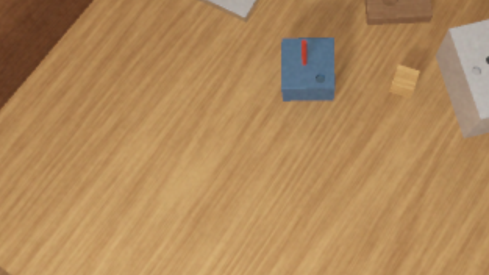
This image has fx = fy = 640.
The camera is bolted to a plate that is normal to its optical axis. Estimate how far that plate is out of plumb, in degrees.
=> 74
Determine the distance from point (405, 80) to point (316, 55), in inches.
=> 4.1
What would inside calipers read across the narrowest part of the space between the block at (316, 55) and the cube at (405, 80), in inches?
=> 2.6
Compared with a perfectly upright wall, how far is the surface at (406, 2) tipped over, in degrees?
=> 90
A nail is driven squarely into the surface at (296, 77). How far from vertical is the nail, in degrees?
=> 0
